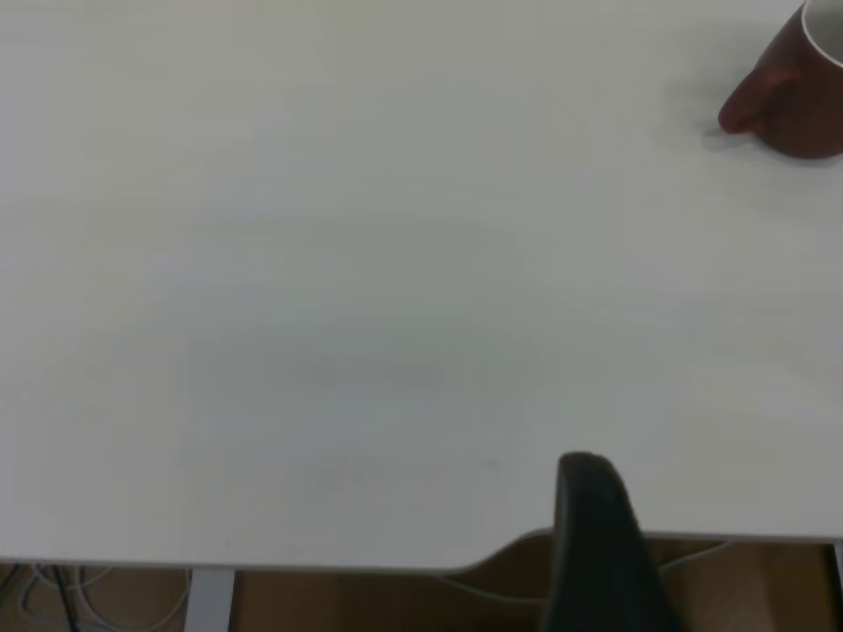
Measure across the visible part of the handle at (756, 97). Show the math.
True size ~ 5.9 cm
Edge pixels: (731, 134), (779, 65)
Apparent size = sqrt((779 - 731)**2 + (134 - 65)**2) = 84 px
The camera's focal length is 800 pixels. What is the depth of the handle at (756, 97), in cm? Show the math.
Depth = focal length * true size / apparent size = 800 * 5.9 / 84 = 56.2 cm
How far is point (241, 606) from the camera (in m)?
1.149
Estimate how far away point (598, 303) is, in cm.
53.4
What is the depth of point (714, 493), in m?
0.482
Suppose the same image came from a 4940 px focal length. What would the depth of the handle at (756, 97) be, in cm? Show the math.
Depth = focal length * true size / apparent size = 4940 * 5.9 / 84 = 347.0 cm
